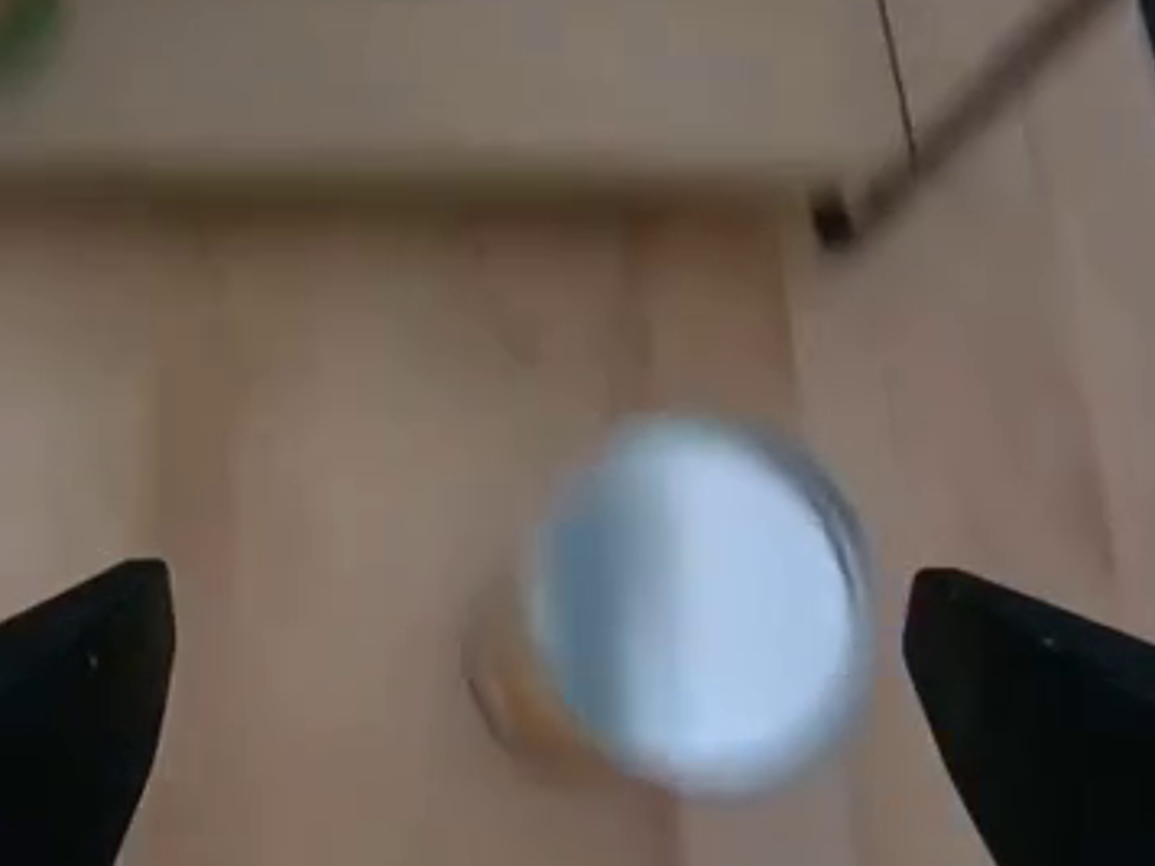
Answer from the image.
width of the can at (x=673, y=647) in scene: 6.6 centimetres
